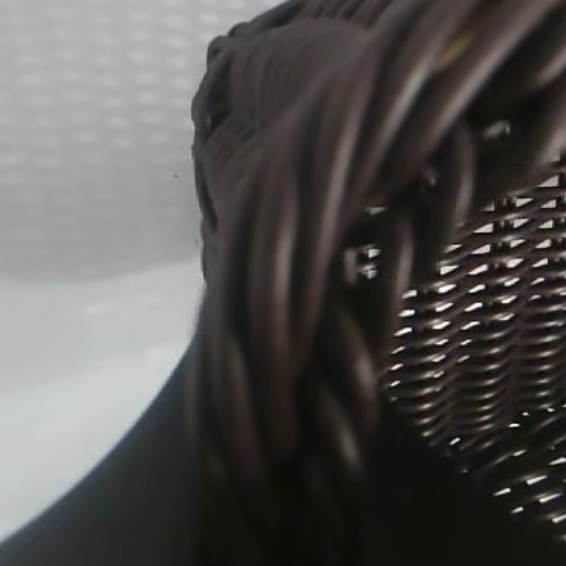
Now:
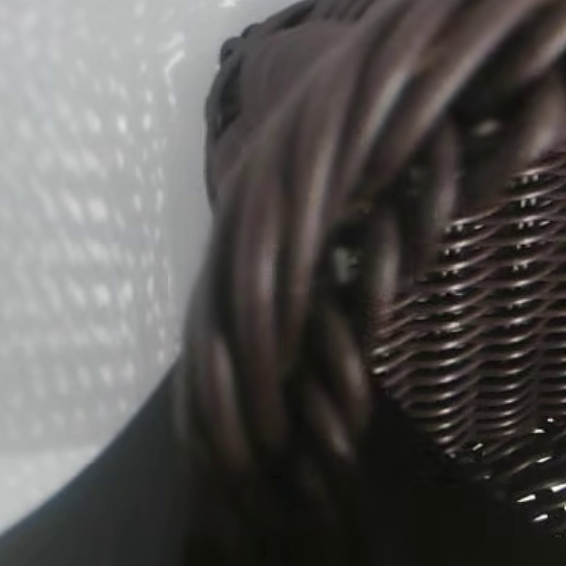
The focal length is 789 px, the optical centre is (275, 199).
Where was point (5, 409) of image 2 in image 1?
out of view
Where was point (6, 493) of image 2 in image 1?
out of view
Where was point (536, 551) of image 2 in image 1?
on the gripper
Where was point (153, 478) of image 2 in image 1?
on the gripper
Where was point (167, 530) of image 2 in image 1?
on the gripper
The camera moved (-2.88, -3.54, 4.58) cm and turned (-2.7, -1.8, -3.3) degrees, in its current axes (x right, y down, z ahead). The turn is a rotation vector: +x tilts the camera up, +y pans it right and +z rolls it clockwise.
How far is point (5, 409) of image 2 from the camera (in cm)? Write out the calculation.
Match in image 1: out of view, so can't triangulate
Depth ≈ 19.9 cm
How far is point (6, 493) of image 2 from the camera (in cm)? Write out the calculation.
Match in image 1: out of view, so can't triangulate
Depth ≈ 20.7 cm
